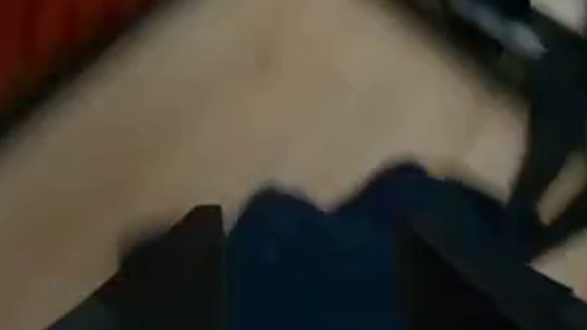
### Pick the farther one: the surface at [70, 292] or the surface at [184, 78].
surface at [184, 78]

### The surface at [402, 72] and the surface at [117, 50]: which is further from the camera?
surface at [402, 72]

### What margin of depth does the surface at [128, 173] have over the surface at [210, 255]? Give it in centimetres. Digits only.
36.6

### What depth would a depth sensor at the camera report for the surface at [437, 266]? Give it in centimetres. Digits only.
9.0

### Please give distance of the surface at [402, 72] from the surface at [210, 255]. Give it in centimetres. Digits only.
50.7

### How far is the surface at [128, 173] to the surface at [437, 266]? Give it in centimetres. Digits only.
38.7

